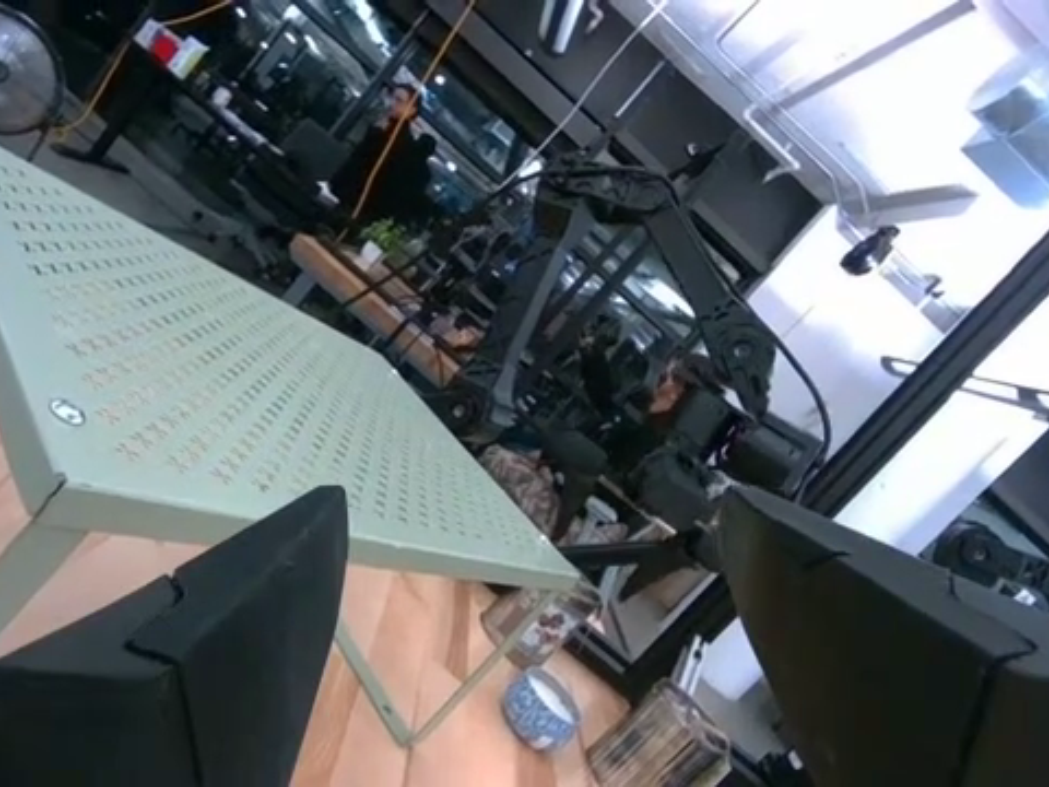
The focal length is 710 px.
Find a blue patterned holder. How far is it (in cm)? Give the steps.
Position in the image: (540, 709)
Edge pixels: (511, 683), (569, 740)
Span in the image = sqrt((569 - 511)^2 + (740 - 683)^2) = 81 px
Actual span ≈ 6.7 cm
Distance = focal length * actual span / span in the image = 710 * 6.7 / 81 = 58.7 cm
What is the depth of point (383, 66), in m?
3.706
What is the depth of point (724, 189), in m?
4.270
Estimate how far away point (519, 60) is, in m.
4.004
